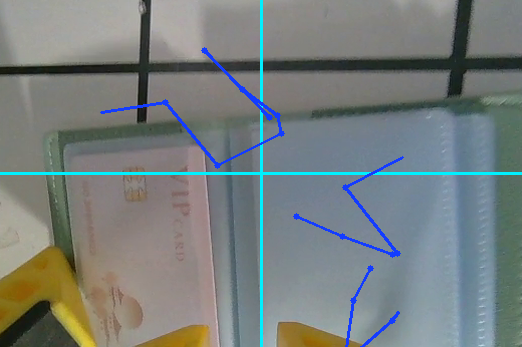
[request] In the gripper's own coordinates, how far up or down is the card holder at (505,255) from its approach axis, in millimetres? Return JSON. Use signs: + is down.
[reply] {"down_mm": -11}
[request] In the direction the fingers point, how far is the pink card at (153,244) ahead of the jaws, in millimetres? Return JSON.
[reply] {"result_mm": 49}
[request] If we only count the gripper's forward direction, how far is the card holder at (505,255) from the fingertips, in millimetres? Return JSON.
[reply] {"result_mm": 21}
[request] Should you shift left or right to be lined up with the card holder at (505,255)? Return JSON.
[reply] {"result": "right"}
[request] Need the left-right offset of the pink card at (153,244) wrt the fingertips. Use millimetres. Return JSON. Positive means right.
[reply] {"right_mm": -30}
